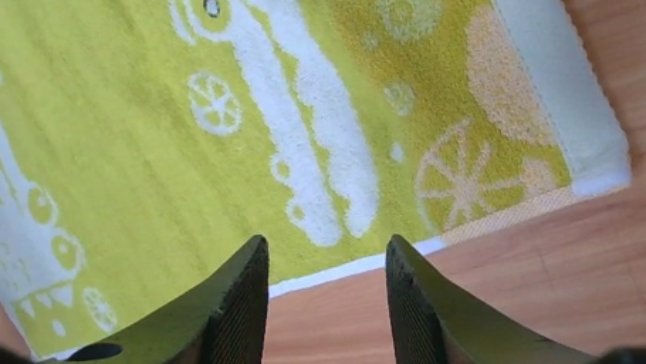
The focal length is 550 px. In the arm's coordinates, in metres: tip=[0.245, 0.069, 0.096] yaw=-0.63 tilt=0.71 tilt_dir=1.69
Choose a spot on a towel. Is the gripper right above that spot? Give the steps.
Towel: at (304, 41)
Spot straight below the gripper: (438, 159)
Gap right in the image ~ -0.061 m
Gap up in the image ~ 0.041 m
Image right, in the arm's axes = (cos(yaw), sin(yaw)) = (cos(-0.63), sin(-0.63)) = (0.808, -0.589)
Image up, in the arm's axes = (-sin(yaw), cos(yaw)) = (0.589, 0.808)
Move = gap right * image right + gap up * image up = -0.061 * (0.808, -0.589) + 0.041 * (0.589, 0.808) = (-0.025, 0.069) m
Goal = tip + move = (0.245, 0.069) + (-0.025, 0.069) = (0.220, 0.138) m
Distance to move = sqrt((-0.025)**2 + 0.069**2) = 0.073 m
Lined up (within 0.02 m)? 0.073 >= 0.02, so no
